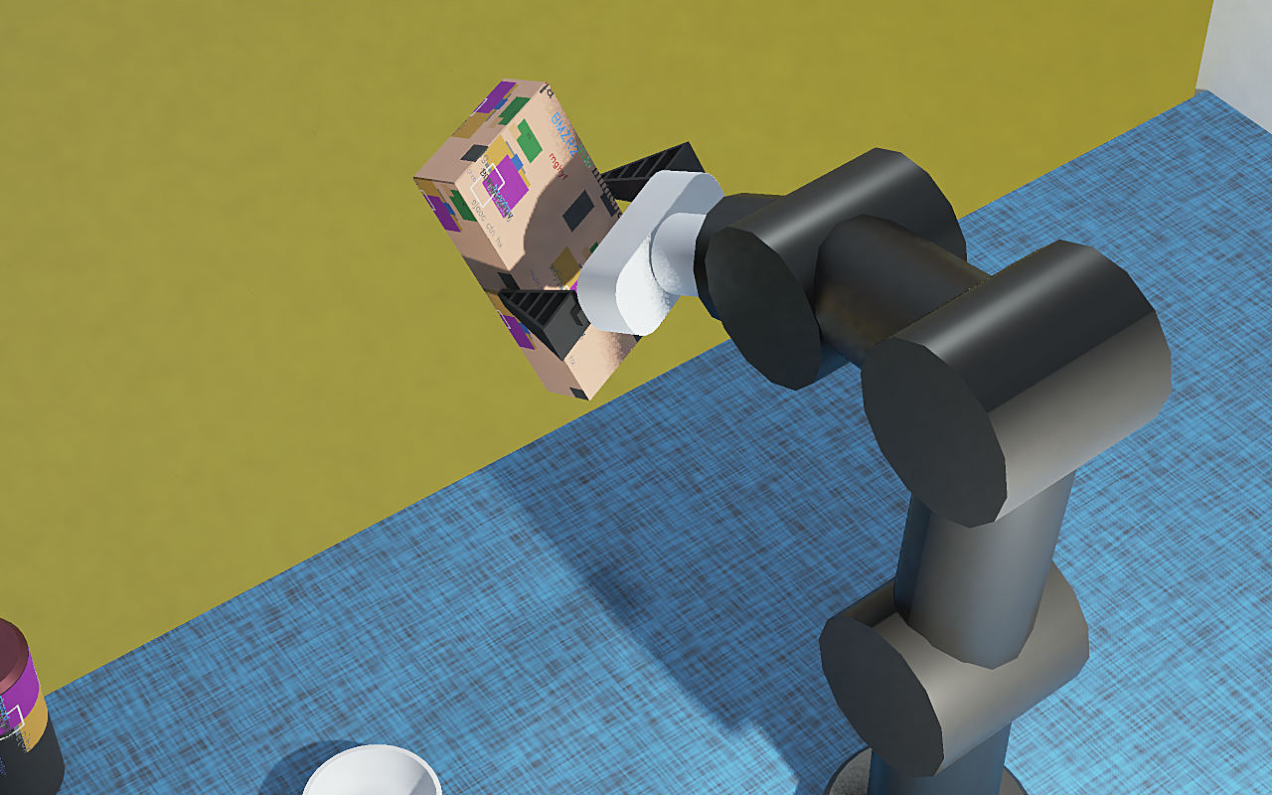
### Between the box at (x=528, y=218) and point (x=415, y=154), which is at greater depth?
point (x=415, y=154)

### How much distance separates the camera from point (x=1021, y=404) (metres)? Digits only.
1.02

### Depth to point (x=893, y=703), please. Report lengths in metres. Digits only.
1.20

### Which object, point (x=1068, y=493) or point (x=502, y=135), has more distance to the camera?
point (x=502, y=135)

